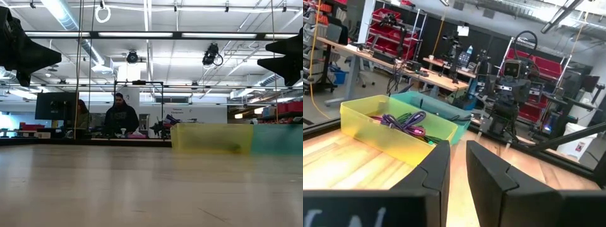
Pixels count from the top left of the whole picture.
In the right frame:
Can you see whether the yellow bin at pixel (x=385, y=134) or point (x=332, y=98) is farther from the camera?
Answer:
point (x=332, y=98)
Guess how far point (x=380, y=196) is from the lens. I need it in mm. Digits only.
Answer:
34
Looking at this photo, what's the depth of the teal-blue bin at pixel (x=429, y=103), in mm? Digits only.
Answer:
782
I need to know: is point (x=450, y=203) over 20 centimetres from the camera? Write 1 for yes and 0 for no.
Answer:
1
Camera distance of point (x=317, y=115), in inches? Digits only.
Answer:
89
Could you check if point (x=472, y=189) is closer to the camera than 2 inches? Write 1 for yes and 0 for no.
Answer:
0
